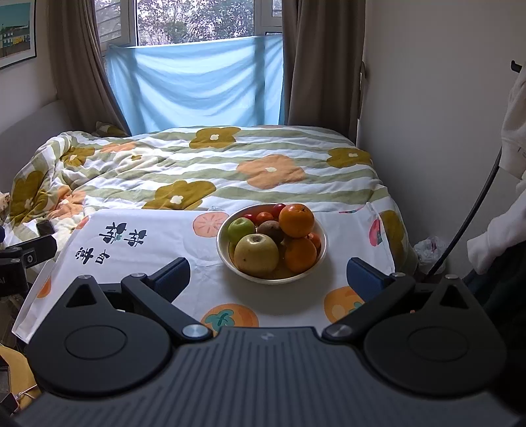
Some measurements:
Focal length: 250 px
For a robot that picked up the green apple at <241, 229>, which way would it carry it to reach the white fruit-print cloth at <138, 263>, left or right in the frame? left
is a 100 millimetres opening between the fingers wide enough for the large yellow apple at <255, 255>? Reply YES or NO. YES
If the robot picked up the kiwi, would it need to carry it left or right to reach the white fruit-print cloth at <138, 263>? left
Given that the green apple at <241, 229> won't move, must the metal bowl at <321, 253> go left or right to reach it? left
Which way, left or right, should the large yellow apple at <255, 255> be dragged across the image to reach the white fruit-print cloth at <138, 263>? left
